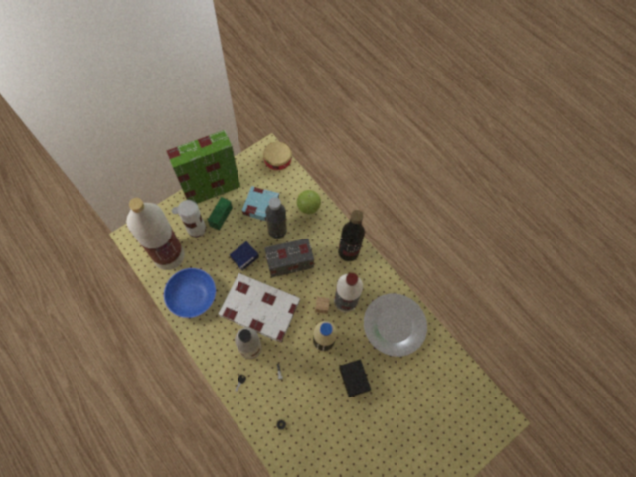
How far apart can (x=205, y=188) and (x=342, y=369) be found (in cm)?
62.2

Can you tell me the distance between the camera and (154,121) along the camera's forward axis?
1590mm

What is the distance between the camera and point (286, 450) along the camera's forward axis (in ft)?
3.953

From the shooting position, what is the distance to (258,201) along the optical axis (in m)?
1.444

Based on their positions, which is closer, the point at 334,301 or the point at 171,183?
the point at 334,301

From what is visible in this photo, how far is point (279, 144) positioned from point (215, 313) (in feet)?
1.773

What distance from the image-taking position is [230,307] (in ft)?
4.331

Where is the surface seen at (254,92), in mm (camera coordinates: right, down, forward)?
(-354, -816, 2814)

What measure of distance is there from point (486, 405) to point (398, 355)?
24.3 centimetres

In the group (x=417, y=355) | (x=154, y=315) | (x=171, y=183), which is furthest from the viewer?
(x=154, y=315)

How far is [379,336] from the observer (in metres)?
1.319

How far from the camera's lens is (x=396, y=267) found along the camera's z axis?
2.415 metres

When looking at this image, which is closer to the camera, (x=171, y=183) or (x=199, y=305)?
(x=199, y=305)

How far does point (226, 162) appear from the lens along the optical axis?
1349 millimetres

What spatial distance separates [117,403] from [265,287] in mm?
1197

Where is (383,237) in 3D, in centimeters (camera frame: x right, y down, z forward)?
(31.8, -0.7, 247.9)

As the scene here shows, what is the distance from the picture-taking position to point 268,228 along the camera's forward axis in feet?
4.561

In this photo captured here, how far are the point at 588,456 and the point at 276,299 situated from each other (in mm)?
1619

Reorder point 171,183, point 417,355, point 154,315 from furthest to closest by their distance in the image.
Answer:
point 154,315 → point 171,183 → point 417,355

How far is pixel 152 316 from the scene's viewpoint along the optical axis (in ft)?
7.471

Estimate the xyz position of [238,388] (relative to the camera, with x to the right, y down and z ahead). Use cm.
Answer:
(-20.1, 37.5, 125.7)

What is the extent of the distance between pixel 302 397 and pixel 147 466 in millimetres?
1140

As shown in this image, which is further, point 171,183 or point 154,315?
point 154,315
